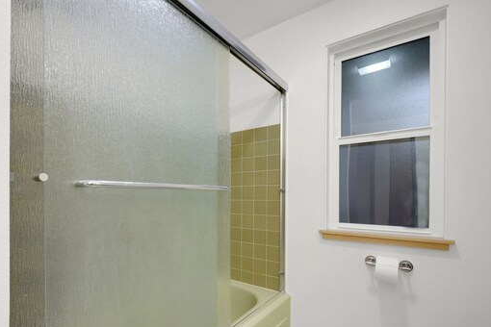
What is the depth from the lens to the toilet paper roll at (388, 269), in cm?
137.4
